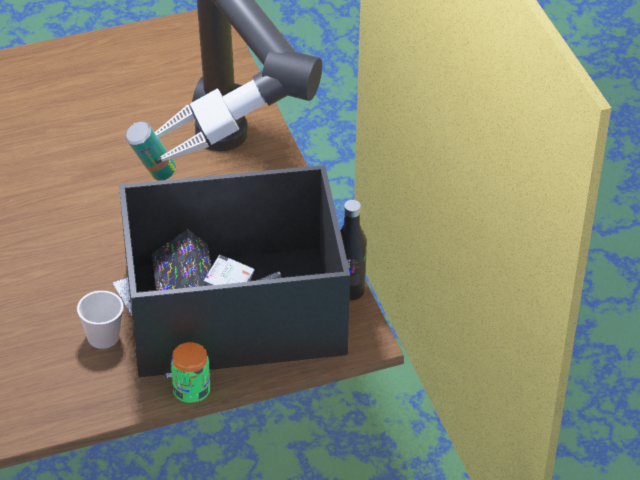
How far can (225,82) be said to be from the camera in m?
3.816

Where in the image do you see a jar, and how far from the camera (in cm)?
(190, 372), 337.1 cm

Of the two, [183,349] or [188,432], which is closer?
[183,349]

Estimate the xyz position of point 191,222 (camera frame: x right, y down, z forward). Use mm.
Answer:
(-252, -34, 3614)

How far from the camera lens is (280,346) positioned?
347.3 centimetres

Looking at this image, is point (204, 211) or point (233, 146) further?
point (233, 146)

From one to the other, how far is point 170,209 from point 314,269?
31.8 centimetres

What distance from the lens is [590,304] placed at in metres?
4.892

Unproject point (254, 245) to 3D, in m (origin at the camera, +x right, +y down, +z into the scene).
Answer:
(-0.131, 0.011, 3.686)

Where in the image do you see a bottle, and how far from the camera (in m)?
[354, 248], 3.521 m

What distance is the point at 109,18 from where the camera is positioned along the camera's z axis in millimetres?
5735

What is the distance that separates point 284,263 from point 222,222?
158 mm

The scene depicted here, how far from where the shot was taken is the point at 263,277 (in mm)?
3659

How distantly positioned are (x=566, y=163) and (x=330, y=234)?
0.467 metres

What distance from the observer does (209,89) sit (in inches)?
150.94

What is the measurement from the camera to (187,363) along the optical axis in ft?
11.043

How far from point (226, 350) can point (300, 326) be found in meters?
0.147

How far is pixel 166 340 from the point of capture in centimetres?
341.3
